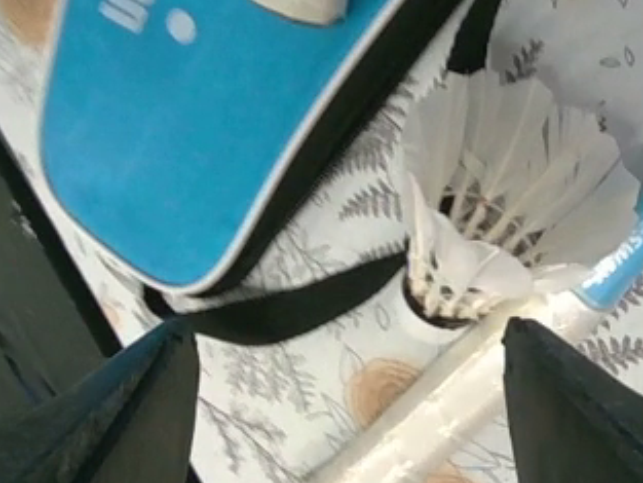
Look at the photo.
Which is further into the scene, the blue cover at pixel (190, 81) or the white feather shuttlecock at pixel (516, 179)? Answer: The blue cover.
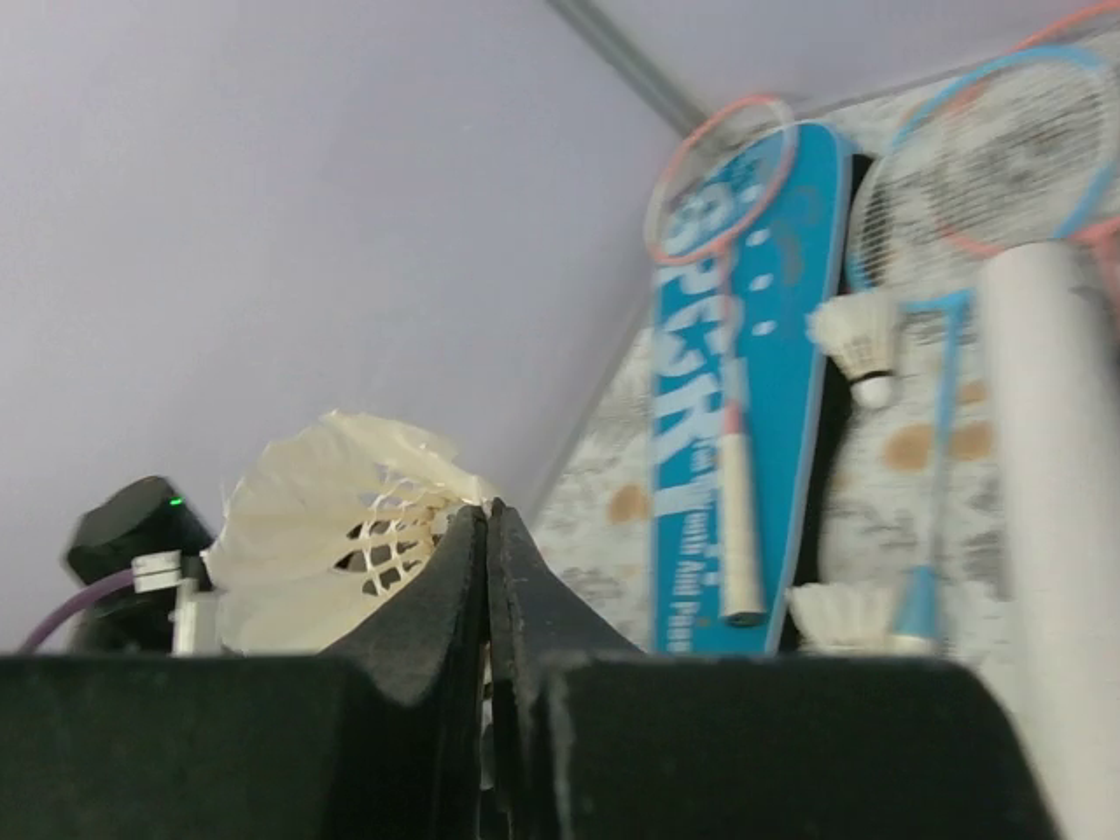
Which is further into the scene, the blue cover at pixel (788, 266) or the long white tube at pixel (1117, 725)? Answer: The blue cover.
